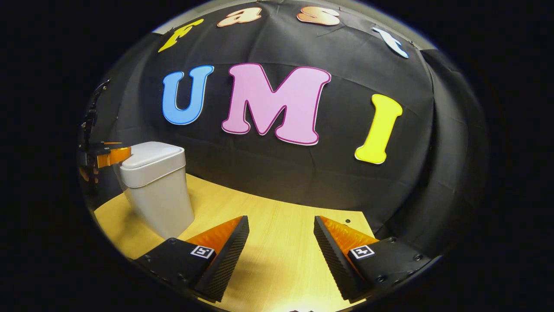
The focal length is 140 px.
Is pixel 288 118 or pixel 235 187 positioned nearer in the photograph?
pixel 288 118

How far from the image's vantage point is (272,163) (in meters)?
0.552

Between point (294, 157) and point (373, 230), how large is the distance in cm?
80.6

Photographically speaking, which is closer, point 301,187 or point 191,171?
point 301,187

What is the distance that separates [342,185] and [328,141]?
0.240 metres

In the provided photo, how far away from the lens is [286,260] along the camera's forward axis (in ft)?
1.016

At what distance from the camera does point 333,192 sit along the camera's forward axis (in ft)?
1.884

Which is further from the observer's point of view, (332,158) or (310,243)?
(332,158)

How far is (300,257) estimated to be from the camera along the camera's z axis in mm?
325

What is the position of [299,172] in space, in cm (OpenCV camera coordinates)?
(8.4, 5.9, 55.4)

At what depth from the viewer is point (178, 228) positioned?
0.316 m

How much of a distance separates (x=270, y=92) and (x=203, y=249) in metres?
0.487

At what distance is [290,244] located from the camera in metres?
0.386

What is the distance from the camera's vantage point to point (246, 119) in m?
0.479

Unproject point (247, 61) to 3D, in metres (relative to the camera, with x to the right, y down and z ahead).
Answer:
(-0.116, -0.416, 0.382)

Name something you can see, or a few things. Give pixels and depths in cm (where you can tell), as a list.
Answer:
- wooden table [277,242]: 38.8 cm
- pale grey desktop bin [156,190]

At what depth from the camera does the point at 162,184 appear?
25.4cm

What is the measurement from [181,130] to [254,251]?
2.121 feet
